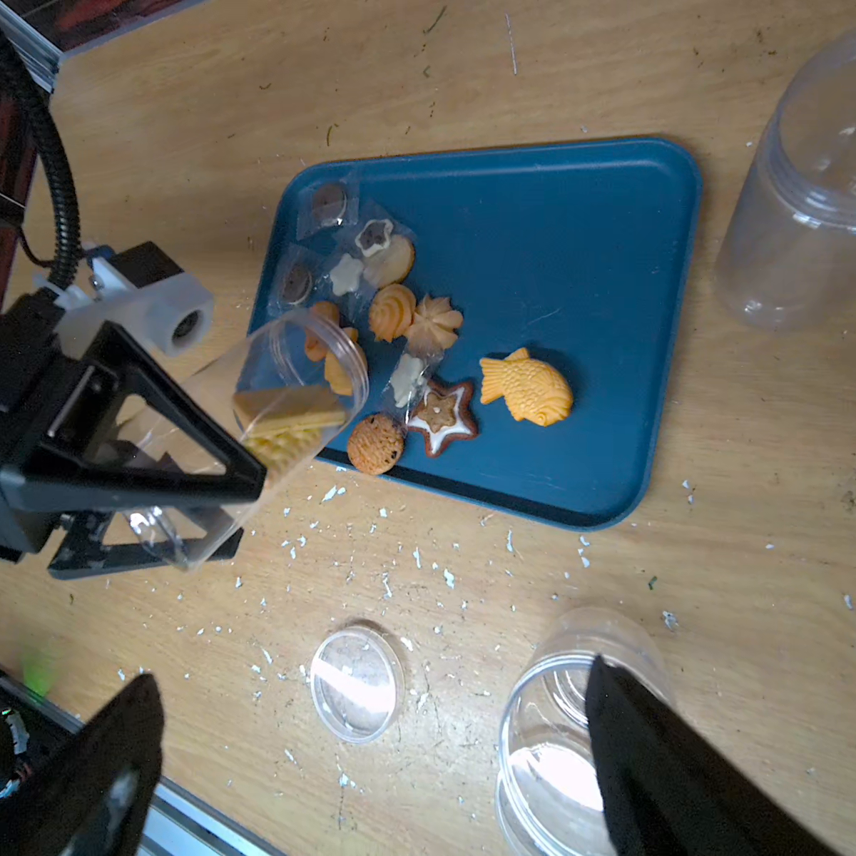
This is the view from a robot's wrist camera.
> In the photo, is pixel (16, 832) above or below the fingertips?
below
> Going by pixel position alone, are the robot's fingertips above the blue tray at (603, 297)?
no
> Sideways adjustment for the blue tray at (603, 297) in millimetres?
139 to the right
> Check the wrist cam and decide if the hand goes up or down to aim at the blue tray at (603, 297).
up
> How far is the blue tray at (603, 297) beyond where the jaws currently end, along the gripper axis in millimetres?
231
